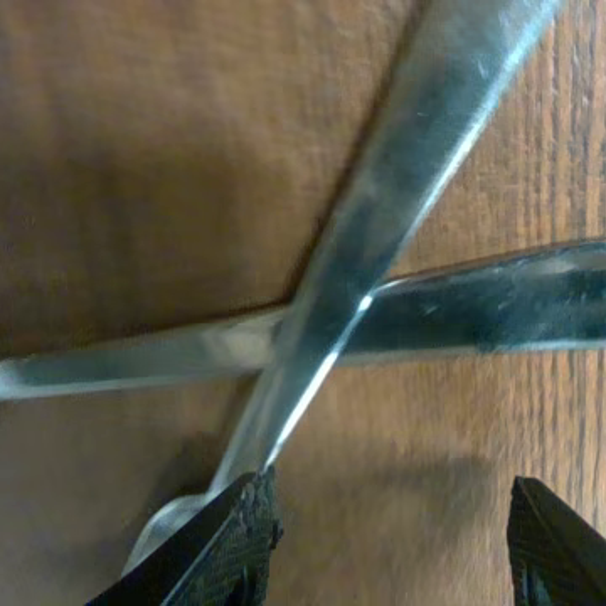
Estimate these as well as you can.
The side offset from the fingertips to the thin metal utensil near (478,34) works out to 1.4 centimeters to the right.
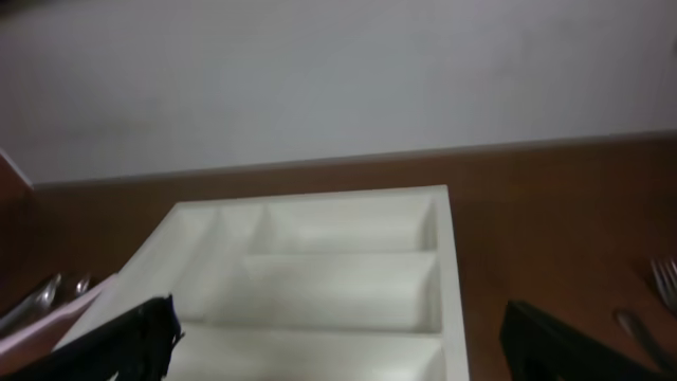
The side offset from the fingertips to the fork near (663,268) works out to 33.8 centimeters to the right.
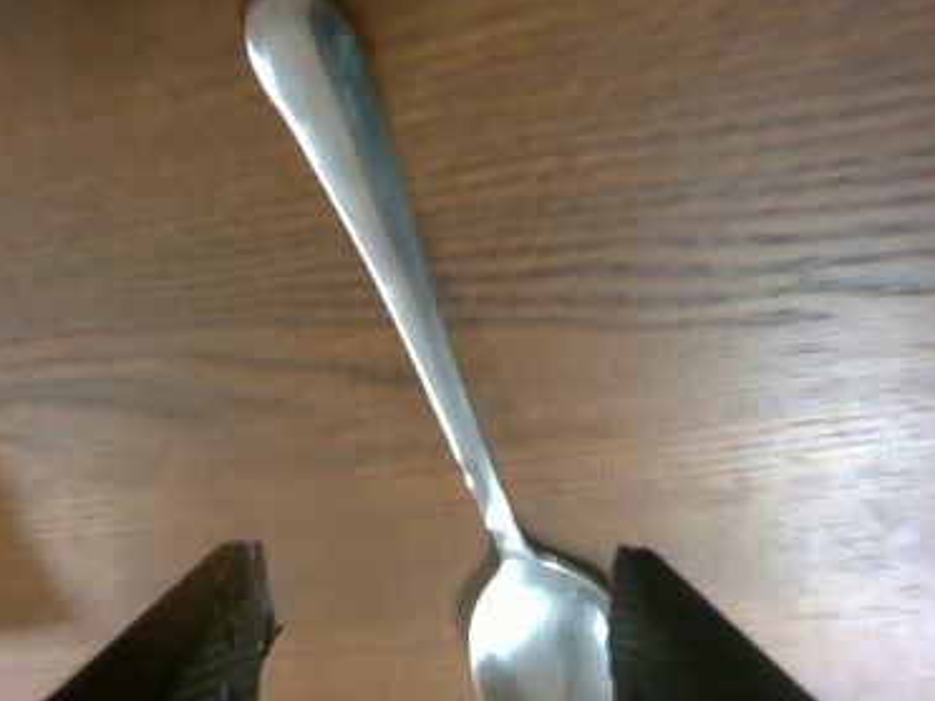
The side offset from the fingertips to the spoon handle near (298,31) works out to 2.2 centimeters to the left.
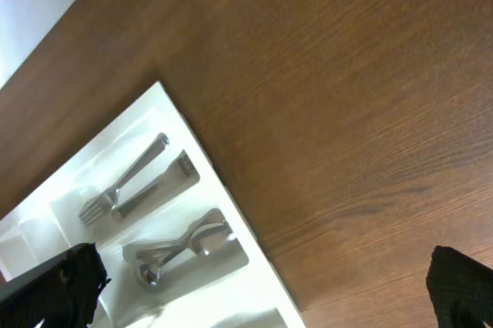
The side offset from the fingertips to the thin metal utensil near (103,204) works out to 22.4 centimeters to the left.
